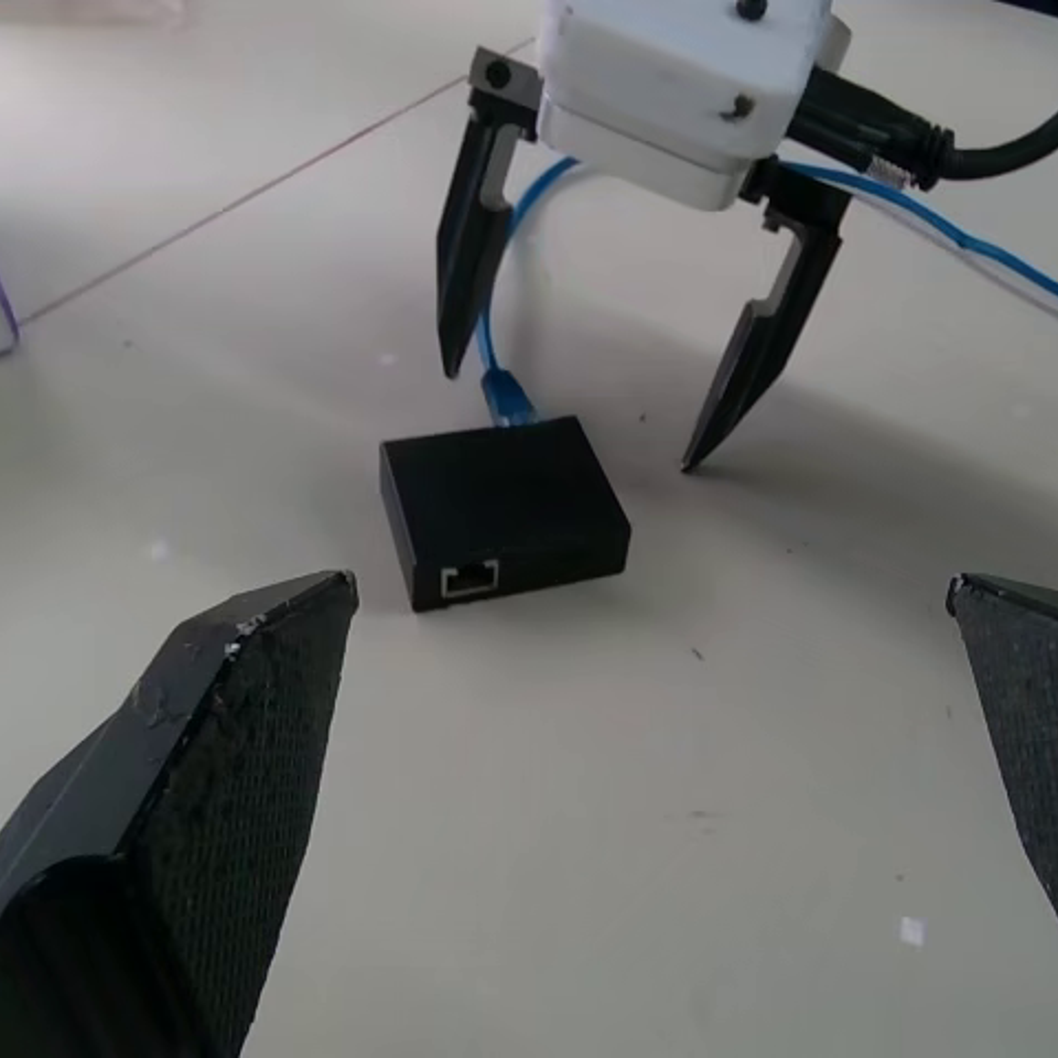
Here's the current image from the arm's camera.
**What does the small black box @ (499, 512) measure across (inches)? Tell me briefly.**
2.1 in, roughly.

**How far does the small black box @ (499, 512) lie from the point of view of this shot (inches)? Tell me briefly.**
Its depth is about 8.2 in.

